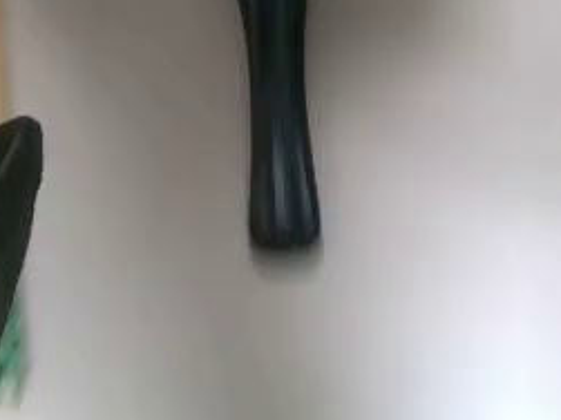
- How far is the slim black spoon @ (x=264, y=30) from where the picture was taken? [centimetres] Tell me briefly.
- Roughly 22.2 cm.
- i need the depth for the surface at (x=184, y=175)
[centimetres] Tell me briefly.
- Looks like 24.9 cm.
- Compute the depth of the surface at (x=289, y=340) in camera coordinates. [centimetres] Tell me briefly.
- 26.2 cm, roughly.
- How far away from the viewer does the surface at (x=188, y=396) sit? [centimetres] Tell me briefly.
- It's about 26.4 cm away.
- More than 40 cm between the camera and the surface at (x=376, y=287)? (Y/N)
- N
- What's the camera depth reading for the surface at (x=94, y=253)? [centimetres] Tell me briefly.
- Depth: 25.4 cm.
